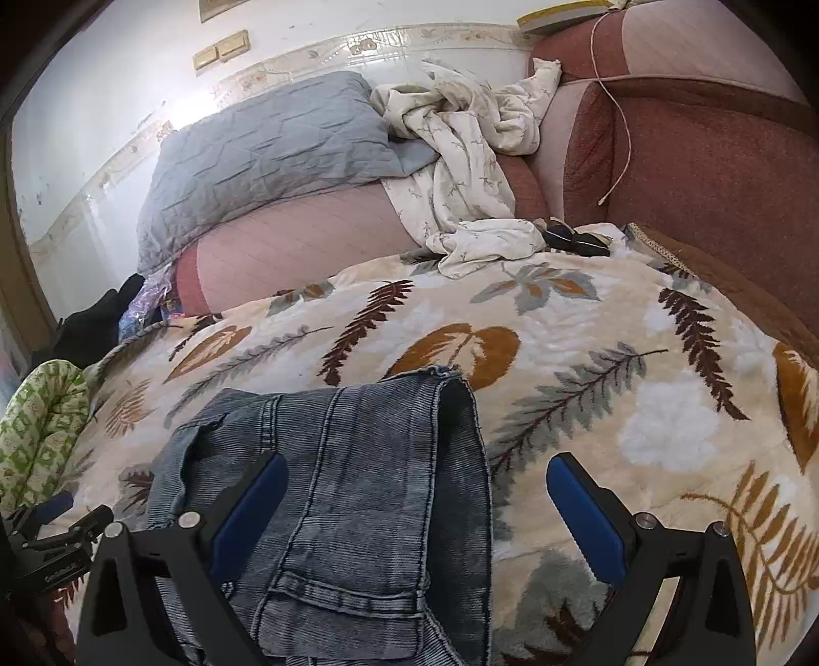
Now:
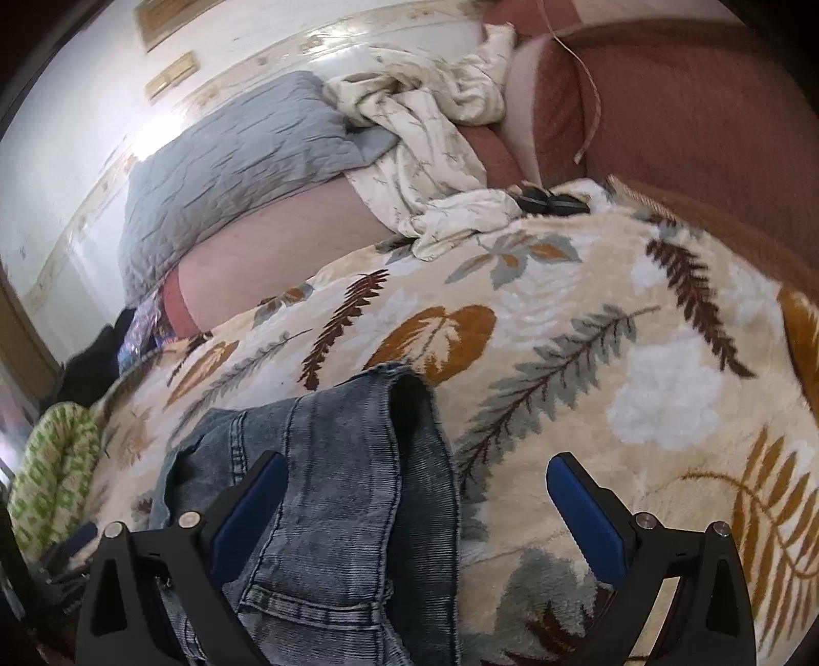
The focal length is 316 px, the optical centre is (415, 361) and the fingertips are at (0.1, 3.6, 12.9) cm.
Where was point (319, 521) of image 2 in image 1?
[354, 511]
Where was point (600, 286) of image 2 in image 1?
[616, 325]
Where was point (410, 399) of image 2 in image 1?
[453, 403]
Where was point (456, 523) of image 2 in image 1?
[489, 521]
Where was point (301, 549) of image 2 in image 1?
[339, 536]
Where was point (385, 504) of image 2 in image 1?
[420, 500]
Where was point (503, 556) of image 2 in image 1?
[526, 555]
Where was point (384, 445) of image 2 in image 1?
[425, 443]
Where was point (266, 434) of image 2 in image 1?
[304, 420]
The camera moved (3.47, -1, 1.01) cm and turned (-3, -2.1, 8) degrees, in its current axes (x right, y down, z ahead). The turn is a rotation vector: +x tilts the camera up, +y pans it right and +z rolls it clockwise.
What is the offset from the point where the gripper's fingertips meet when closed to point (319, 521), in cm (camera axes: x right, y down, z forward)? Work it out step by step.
In image 1: (354, 511)
Lens distortion: too large to triangulate
Depth by eye ≈ 14.1 cm
Right of the camera ≈ -4.9 cm
Down from the camera ≈ 8.2 cm
Offset = (right, down, depth) - fingertips = (-4.9, 8.2, 14.1) - (0.1, 3.6, 12.9) = (-5.0, 4.6, 1.2) cm
Would closing now pinch that exact spot? no
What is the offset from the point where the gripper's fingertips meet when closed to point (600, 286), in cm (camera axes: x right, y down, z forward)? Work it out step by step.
In image 1: (616, 325)
Lens distortion: too large to triangulate
Depth by eye ≈ 26.4 cm
Right of the camera ≈ 18.1 cm
Down from the camera ≈ -7.3 cm
Offset = (right, down, depth) - fingertips = (18.1, -7.3, 26.4) - (0.1, 3.6, 12.9) = (18.0, -10.9, 13.5) cm
Would closing now pinch that exact spot? no
